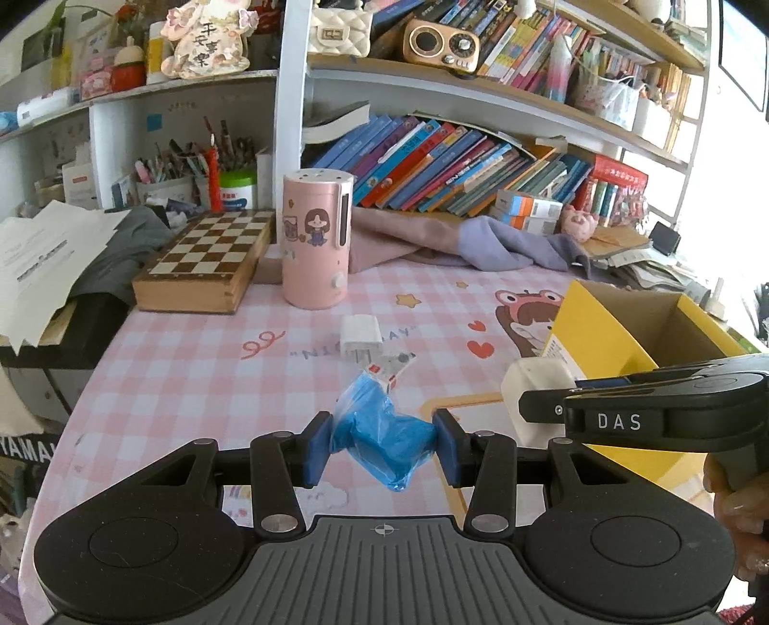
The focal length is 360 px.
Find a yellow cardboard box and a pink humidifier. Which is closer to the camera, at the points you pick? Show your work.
Yellow cardboard box: at (607, 331), depth: about 29.6 cm
Pink humidifier: at (316, 196), depth: about 36.7 cm
Compare the depths: 29.6 < 36.7
Closer to the camera: yellow cardboard box
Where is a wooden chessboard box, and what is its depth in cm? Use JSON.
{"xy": [204, 272], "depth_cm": 40.5}
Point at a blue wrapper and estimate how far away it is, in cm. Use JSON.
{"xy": [390, 443], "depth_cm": 12.9}
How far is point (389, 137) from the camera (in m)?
0.607
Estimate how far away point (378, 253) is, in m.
0.562
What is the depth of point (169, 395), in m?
0.306
